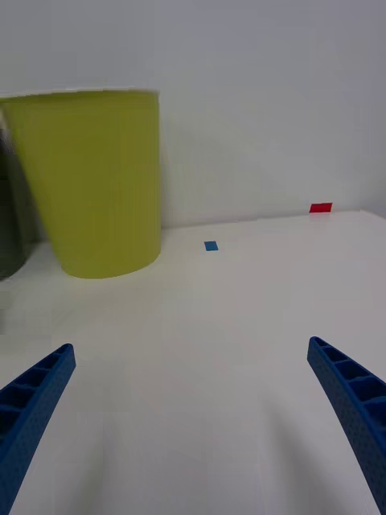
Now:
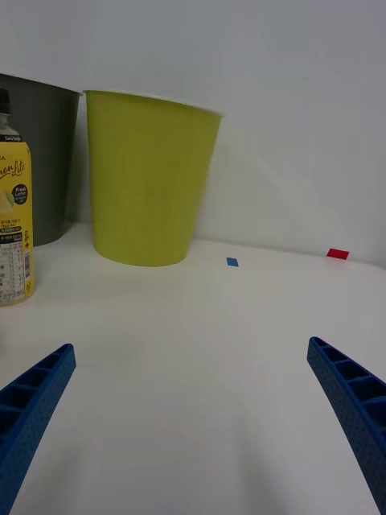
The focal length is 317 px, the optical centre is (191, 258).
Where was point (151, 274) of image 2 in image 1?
[125, 284]
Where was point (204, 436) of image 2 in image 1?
[204, 475]
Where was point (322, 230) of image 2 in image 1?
[298, 187]
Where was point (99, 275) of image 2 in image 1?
[69, 300]
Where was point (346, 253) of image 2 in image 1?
[330, 205]
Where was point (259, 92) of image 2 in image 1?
[196, 53]
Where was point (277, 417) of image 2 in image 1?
[282, 427]
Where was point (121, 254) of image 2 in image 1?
[88, 270]
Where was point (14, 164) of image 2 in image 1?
out of view
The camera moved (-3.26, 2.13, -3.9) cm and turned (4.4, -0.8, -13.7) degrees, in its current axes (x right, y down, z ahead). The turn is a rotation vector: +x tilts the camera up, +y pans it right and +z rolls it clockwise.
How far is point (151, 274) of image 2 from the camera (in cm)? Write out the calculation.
Match in image 1: (125, 284)
Lens distortion: small
With the camera's turn undone = (125, 284) rotated by (-4.4, 0.8, 13.7) degrees = (122, 292)
Parallax in x = 122 - 151 = -29 px
Pixels from centre = 122 - 191 = -69 px
Depth = (focal length × move right - pixels from centre × move ahead) / parallax = (317 × (-3.26) - (-69) × (-3.9)) / (-29) = (-1033.42 - 269.1) / (-29) = -1302.52 / (-29) = 44.9 cm
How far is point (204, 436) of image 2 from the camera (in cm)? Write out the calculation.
Match in image 1: (204, 475)
Lens distortion: small
With the camera's turn undone = (204, 475) rotated by (-4.4, 0.8, 13.7) degrees = (151, 510)
Parallax in y = 510 - 436 = 74 px
Pixels from centre = 510 - 258 = 252 px
Depth = (focal length × move down - pixels from centre × move ahead) / parallax = (317 × 2.13 - 252 × (-3.9)) / 74 = (675.21 - (-982.8)) / 74 = 1658.01 / 74 = 22.4 cm
